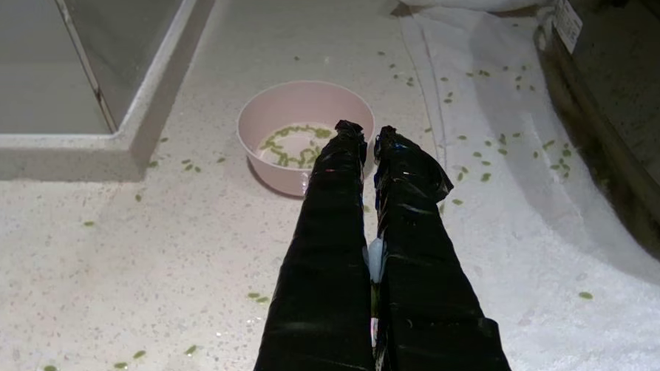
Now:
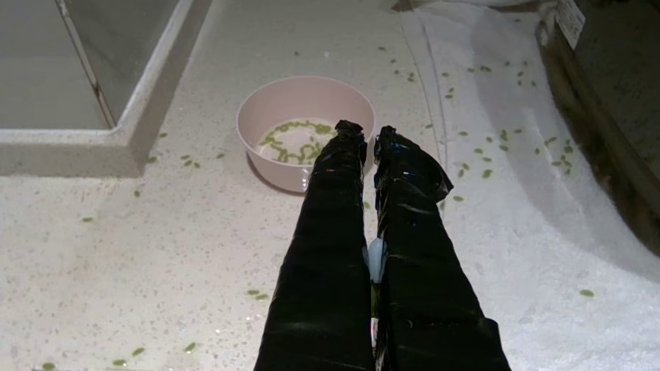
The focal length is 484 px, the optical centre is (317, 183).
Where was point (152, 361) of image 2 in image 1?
[153, 364]
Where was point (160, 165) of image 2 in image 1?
[161, 170]
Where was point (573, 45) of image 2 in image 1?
[570, 49]
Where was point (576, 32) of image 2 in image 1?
[574, 36]
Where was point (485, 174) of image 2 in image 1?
[484, 177]
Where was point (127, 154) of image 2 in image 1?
[128, 159]
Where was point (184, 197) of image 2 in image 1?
[185, 201]
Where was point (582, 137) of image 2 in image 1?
[580, 140]
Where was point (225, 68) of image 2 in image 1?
[226, 73]
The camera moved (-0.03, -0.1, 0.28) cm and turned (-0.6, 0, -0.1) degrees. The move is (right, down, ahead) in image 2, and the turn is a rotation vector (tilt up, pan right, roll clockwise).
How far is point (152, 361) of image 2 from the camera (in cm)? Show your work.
In image 1: (153, 364)
Lens distortion: small
With the camera's turn undone = (153, 364) rotated by (0.6, 0, 0.1) degrees = (153, 358)
Disparity in y = 358 − 361 = -3 px, too small to triangulate
Estimated depth ≈ 31.6 cm
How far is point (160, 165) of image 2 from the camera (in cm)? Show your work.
In image 1: (161, 170)
Lens distortion: small
With the camera's turn undone = (161, 170) rotated by (0.6, 0, 0.1) degrees = (161, 165)
Disparity in x = 161 − 160 = 1 px, too small to triangulate
Estimated depth ≈ 43.2 cm
